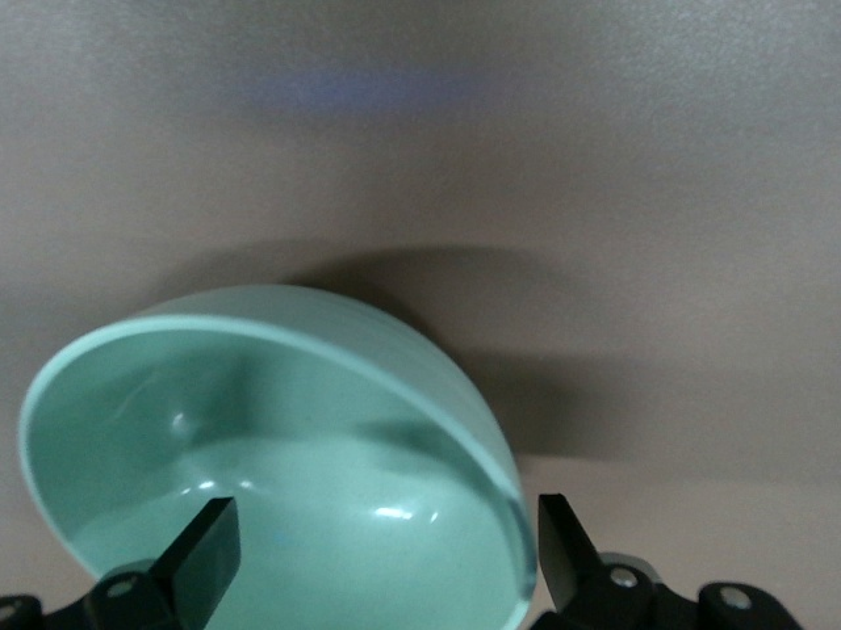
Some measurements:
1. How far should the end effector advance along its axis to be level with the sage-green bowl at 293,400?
Around 1 cm to go.
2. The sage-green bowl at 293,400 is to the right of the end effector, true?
No
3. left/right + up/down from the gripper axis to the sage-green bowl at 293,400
You'd move 3 cm left and 3 cm up.
